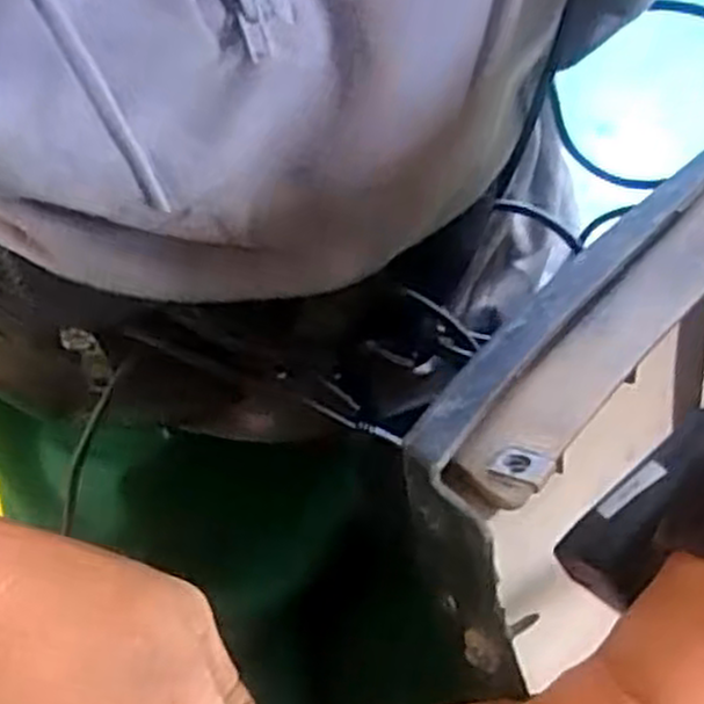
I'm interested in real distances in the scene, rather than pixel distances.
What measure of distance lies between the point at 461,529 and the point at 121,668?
10.5cm

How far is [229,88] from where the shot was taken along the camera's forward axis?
0.286 metres

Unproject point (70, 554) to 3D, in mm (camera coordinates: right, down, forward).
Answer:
(-78, 57, 234)

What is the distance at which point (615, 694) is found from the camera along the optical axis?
0.219 meters

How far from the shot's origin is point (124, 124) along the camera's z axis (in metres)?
0.282

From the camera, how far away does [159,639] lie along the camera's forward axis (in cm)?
22.1

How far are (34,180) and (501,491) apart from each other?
175 millimetres

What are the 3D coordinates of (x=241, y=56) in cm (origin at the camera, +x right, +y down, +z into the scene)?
(-3.2, -8.0, 27.8)

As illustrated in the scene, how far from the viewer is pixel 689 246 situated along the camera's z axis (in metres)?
0.327

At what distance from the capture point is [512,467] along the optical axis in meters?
0.268

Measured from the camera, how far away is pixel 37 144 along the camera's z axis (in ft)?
0.910

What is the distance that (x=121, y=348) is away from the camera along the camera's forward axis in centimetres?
38.7

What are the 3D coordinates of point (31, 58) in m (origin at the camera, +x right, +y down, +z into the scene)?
(-0.086, -0.074, 0.257)

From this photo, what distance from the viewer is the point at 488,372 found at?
289 mm
